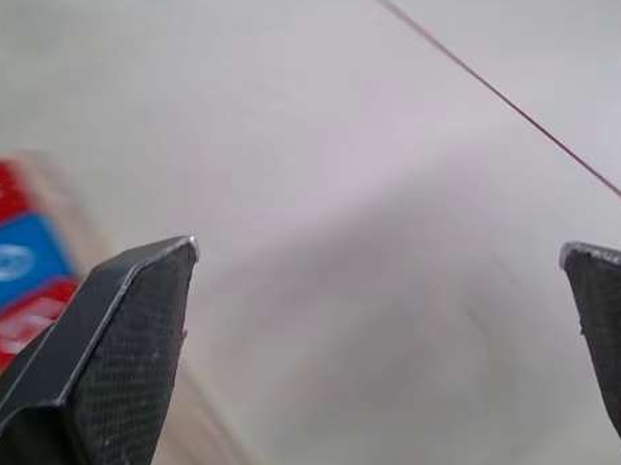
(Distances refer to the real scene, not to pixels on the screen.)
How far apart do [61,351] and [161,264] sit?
0.024 meters

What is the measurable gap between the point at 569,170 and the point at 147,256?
0.181 m

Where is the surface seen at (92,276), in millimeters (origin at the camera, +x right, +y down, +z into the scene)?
(-32, 6, 77)

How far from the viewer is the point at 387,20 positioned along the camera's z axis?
26.2cm

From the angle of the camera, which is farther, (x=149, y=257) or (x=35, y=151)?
(x=35, y=151)

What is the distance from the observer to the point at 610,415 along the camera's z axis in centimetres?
8.7

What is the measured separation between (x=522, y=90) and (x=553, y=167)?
0.045m

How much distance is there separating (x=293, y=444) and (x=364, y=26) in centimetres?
19.8

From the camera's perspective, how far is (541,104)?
0.752ft

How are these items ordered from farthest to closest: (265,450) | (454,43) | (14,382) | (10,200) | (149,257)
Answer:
1. (454,43)
2. (10,200)
3. (265,450)
4. (149,257)
5. (14,382)

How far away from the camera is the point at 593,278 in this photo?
92mm

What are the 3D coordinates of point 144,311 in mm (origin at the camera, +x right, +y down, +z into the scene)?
(-24, 11, 76)

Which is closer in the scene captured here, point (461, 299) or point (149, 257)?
point (149, 257)

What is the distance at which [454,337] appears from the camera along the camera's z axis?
0.162 meters

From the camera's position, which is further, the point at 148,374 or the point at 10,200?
the point at 10,200

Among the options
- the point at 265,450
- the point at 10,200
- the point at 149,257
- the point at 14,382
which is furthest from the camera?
the point at 10,200

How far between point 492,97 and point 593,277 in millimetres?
158

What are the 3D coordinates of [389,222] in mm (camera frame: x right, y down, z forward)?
(28, -4, 192)

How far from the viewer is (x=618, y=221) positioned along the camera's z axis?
195 millimetres

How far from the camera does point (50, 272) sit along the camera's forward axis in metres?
0.175

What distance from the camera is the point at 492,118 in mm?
225

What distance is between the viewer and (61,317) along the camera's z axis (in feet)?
0.224
